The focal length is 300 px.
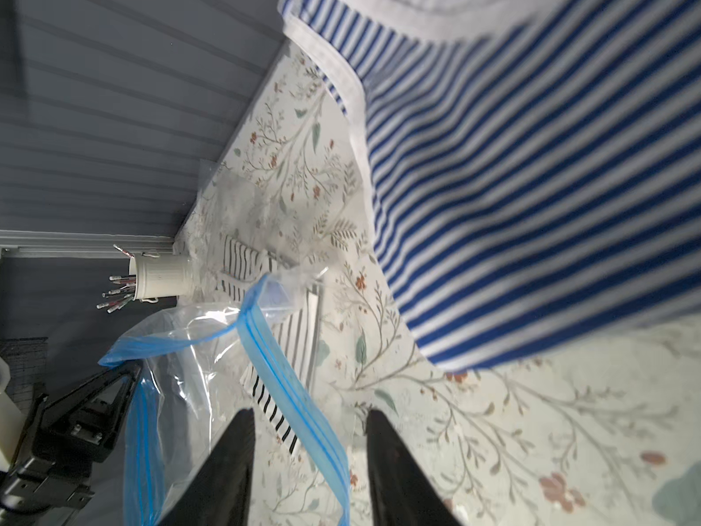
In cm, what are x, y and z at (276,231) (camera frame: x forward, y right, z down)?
(38.7, -10.0, -3.9)

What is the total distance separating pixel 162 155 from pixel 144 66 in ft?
0.576

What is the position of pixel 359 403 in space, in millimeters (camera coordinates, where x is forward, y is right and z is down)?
(292, 6, 126)

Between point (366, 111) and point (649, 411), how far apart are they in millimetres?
207

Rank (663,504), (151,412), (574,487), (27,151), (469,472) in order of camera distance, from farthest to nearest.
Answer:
(27,151) → (151,412) → (469,472) → (574,487) → (663,504)

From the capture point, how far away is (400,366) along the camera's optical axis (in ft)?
0.849

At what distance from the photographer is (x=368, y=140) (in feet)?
0.625

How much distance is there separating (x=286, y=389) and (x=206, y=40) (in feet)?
1.364

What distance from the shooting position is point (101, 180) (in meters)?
0.519

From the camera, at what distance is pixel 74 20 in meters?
0.295

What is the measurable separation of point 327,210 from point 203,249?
15.19 inches

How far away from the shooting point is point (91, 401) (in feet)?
0.797

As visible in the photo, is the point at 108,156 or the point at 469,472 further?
the point at 108,156

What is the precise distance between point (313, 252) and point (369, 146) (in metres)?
0.166

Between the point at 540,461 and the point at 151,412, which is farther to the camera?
the point at 151,412

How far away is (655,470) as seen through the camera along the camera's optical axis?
0.162m

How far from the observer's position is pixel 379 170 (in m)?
0.184

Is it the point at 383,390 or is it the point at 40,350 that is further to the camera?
the point at 40,350

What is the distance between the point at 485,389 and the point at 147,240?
853 millimetres

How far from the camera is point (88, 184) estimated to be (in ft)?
1.699

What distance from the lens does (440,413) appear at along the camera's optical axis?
0.235 m

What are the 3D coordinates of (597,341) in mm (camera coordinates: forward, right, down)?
(175, 128, 38)

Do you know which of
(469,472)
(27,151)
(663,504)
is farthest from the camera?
(27,151)
